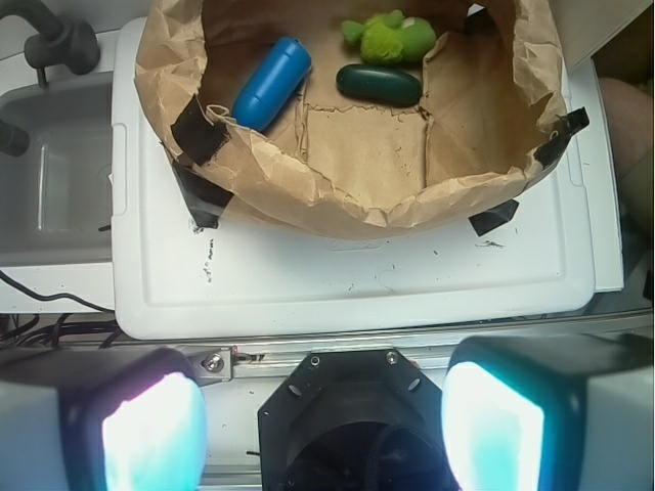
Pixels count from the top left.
Query: The surface at (x=132, y=172) is it farther from camera than the surface at (x=249, y=165)?
Result: yes
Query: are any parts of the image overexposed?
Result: yes, the glowing patches at the lower left and right
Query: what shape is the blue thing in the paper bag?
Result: a rounded cylinder
Query: Would you say the surface at (x=465, y=55) sits under 20 cm away from the camera?
Result: no
Query: What is the distance between the camera and the grey sink at pixel (x=51, y=174)? Answer in cm. Roughly is fine. Just the number.
Result: 31
Query: Tell me how far into the scene the surface at (x=500, y=30) sits, measured from the camera. Answer in cm. Roughly is fine. Just the number.
Result: 24
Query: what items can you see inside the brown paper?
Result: a blue cylinder, a dark green oblong thing and a fuzzy lime green toy
